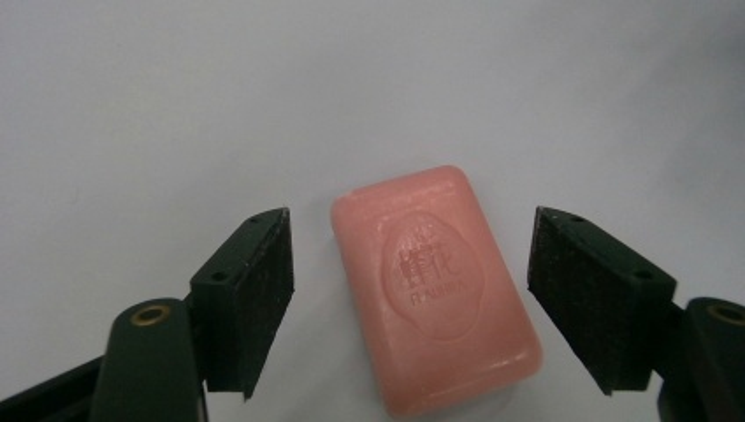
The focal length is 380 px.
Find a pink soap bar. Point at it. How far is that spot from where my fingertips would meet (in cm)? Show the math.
Where the fingertips would meet: at (405, 236), depth ~ 11.4 cm
Pink soap bar: at (450, 338), depth ~ 11.6 cm
Forward = object depth - fingertip depth = 11.6 - 11.4 = 0.2 cm
Right of the fingertips ~ 1.4 cm
Down from the fingertips ~ 3.1 cm
Total distance = sqrt(forward**2 + right**2 + down**2) = sqrt(0.2**2 + 1.4**2 + 3.1**2) = 3.4 cm
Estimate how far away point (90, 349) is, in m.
0.144
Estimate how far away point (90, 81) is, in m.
0.193
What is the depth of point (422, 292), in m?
0.121
